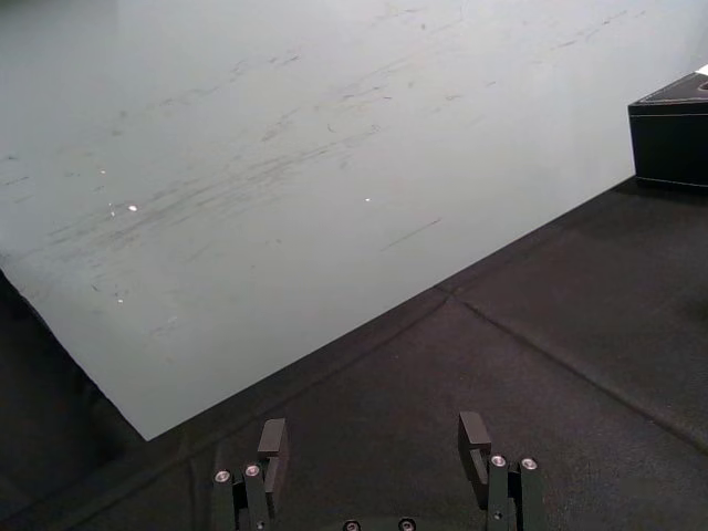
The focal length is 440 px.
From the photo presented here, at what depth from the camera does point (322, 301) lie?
0.729m

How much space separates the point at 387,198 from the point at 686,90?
400mm

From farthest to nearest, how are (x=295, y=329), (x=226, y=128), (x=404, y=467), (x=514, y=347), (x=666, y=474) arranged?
(x=295, y=329) → (x=226, y=128) → (x=514, y=347) → (x=404, y=467) → (x=666, y=474)

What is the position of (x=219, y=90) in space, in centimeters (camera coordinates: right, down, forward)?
(-18.9, -24.1, 59.8)

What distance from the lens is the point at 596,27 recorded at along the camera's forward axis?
732mm

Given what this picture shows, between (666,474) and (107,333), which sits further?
(107,333)

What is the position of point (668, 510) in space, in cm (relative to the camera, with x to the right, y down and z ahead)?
(15.9, 12.5, 22.3)

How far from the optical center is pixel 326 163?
2.177ft

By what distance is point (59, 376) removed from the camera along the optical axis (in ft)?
2.009

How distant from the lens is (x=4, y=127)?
22.76 inches

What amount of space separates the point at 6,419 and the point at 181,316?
9.50 inches

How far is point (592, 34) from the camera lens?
73.5cm

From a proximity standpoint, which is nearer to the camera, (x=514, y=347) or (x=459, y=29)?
(x=514, y=347)

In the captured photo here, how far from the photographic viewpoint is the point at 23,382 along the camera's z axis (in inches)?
22.47

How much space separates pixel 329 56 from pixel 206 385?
0.540 m

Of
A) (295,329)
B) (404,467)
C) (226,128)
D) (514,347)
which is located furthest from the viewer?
(295,329)

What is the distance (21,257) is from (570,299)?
70.6 centimetres

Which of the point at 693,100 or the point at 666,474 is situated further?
the point at 693,100

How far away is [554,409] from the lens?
335 millimetres

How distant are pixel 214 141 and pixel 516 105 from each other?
491 mm

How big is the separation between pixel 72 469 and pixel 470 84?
808mm

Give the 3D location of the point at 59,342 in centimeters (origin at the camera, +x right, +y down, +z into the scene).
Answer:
(-43.4, 11.2, 63.2)

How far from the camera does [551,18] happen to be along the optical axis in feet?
2.302
